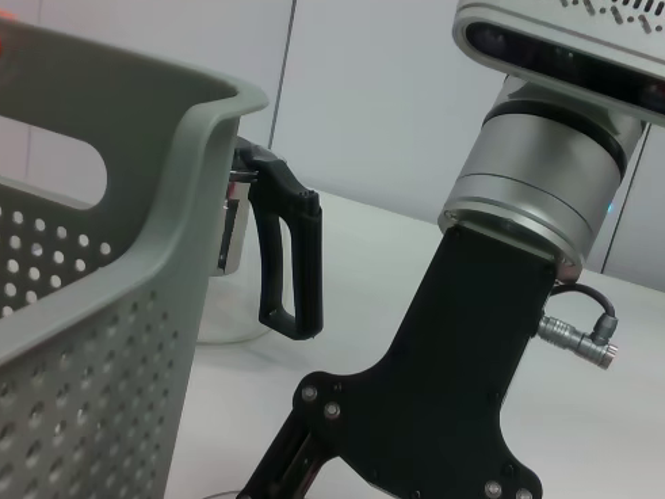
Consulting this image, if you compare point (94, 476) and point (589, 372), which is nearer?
point (94, 476)

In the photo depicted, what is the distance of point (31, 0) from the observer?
1.772 feet

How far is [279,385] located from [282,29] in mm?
488

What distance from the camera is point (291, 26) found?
0.869 metres

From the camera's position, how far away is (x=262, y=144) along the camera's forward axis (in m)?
0.916

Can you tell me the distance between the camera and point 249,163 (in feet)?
1.611

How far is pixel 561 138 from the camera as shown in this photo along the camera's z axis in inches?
10.00

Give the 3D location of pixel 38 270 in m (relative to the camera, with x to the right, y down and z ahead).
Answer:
(-0.118, 0.008, 0.339)

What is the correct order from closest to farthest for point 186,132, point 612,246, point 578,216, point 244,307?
1. point 186,132
2. point 578,216
3. point 244,307
4. point 612,246

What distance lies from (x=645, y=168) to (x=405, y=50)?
0.877 ft

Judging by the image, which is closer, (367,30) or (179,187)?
(179,187)

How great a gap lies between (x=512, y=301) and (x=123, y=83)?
0.158m

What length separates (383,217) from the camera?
33.66 inches

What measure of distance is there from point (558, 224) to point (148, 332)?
126mm

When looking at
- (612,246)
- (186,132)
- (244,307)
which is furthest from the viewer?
(612,246)

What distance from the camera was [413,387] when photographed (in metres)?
0.262

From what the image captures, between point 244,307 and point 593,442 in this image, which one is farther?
point 244,307

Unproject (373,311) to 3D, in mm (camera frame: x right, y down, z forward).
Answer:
(30, 46, 618)

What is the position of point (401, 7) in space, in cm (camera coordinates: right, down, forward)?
(7.0, -24.5, 83.4)

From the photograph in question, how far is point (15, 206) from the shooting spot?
0.334 m

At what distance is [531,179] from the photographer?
25.2 centimetres

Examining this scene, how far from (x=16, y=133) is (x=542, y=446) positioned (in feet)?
1.291

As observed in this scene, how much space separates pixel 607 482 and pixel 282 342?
0.214 m
